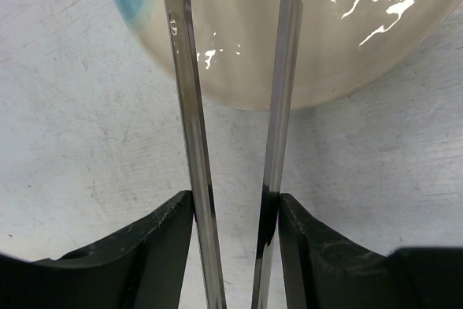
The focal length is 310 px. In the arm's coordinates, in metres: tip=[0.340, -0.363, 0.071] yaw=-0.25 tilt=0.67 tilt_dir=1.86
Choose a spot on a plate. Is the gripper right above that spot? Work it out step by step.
Plate: pixel (364, 19)
Going straight down, the gripper lands at: (271, 164)
Offset right in the picture ≈ 0.048 m
Offset up in the picture ≈ 0.082 m
Picture right, in the arm's axes = (cos(yaw), sin(yaw)) = (cos(-0.25), sin(-0.25)) = (0.969, -0.247)
Picture up, in the arm's axes = (-sin(yaw), cos(yaw)) = (0.247, 0.969)
Move = offset right × picture right + offset up × picture up = 0.048 × (0.969, -0.247) + 0.082 × (0.247, 0.969) = (0.067, 0.068) m
New position = tip + move = (0.340, -0.363) + (0.067, 0.068) = (0.407, -0.295) m
Distance to move = √(0.067² + 0.068²) = 0.095 m
Lined up (within 0.02 m)? 0.095 ≥ 0.02, so no
